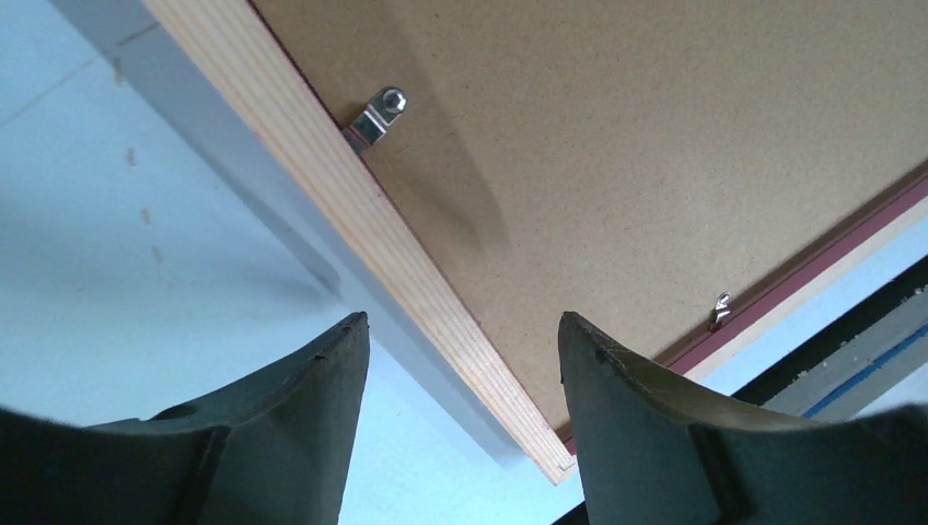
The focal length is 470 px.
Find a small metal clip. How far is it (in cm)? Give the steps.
Pixel: (720, 312)
Edges: (715, 332), (728, 292)
Size in pixels = √((728 - 715)² + (332 - 292)²) = 42 px
Physical size ≈ 2.1 cm
Depth = focal length · physical size / size in pixels = 470 · 2.1 / 42 = 23.5 cm
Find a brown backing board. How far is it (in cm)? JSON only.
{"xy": [633, 144], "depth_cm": 16.7}
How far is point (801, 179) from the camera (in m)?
0.213
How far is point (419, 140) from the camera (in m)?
0.134
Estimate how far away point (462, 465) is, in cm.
22.3
